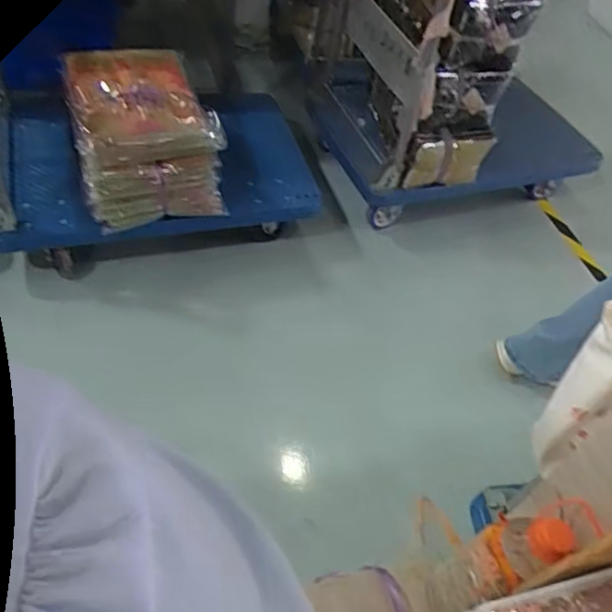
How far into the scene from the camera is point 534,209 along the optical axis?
2188 millimetres

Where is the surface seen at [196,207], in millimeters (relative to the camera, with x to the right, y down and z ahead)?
(-277, -249, 1566)

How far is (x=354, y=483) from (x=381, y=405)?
8.57 inches

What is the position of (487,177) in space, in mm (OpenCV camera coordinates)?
(535, -380, 1824)

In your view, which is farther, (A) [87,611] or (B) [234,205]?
(B) [234,205]

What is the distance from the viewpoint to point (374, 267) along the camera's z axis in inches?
71.94

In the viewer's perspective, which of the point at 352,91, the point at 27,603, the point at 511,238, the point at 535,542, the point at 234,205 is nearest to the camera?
the point at 27,603

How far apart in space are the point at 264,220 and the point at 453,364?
64.5cm

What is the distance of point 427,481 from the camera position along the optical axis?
4.981 feet

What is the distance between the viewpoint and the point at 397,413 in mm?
1632

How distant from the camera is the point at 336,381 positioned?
5.534ft

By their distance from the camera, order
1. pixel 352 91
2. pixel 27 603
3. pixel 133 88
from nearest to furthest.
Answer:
pixel 27 603
pixel 133 88
pixel 352 91

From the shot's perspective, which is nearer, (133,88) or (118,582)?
(118,582)

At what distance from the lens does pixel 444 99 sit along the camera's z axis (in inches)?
64.32

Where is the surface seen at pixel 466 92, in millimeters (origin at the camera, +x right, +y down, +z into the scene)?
(424, -562, 1625)

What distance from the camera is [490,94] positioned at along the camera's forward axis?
164.6 cm

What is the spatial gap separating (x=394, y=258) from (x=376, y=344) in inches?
11.59

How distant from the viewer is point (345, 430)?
1633 millimetres

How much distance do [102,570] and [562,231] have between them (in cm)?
215.4

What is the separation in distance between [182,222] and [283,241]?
1.146 ft

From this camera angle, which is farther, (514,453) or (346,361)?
(346,361)

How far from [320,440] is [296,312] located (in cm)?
36.1

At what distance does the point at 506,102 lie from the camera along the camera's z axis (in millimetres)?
1677
